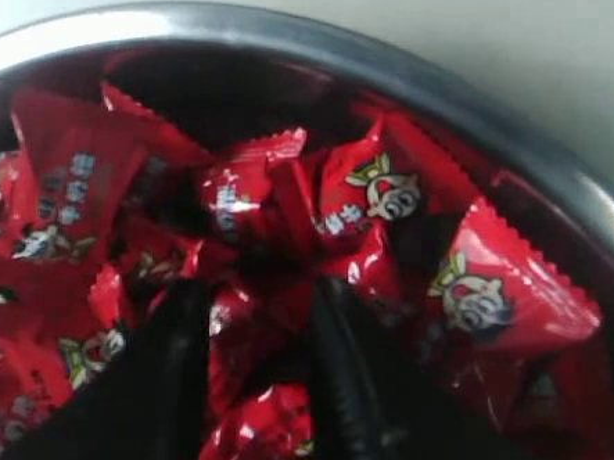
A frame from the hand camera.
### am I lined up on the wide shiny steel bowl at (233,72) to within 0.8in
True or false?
false

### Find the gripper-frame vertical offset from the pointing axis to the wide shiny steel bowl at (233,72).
1.5in up

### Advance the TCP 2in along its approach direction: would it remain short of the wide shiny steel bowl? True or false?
false

